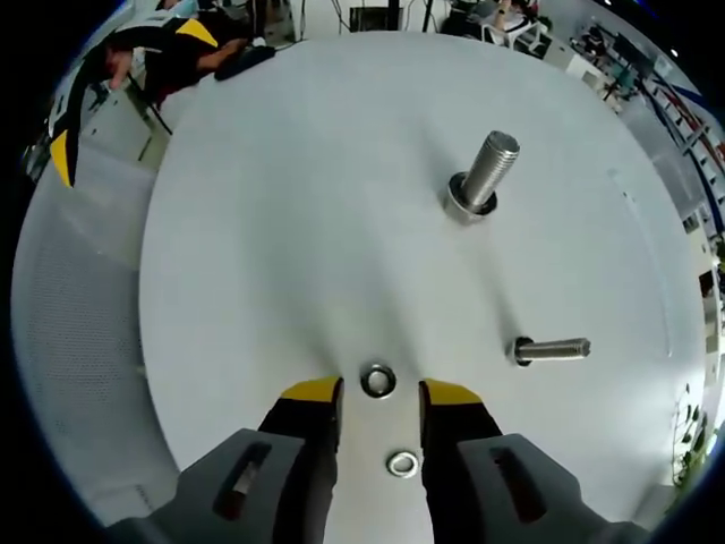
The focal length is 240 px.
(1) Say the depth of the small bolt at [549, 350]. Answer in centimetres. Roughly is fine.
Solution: 9 centimetres
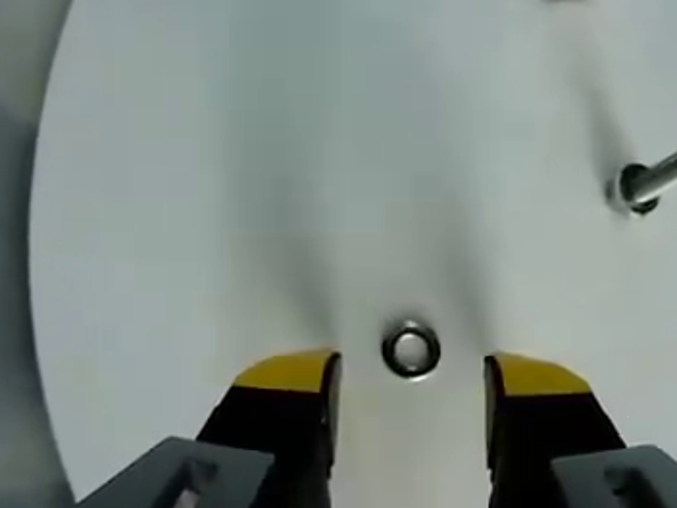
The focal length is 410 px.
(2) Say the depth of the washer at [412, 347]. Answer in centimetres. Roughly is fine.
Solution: 13 centimetres
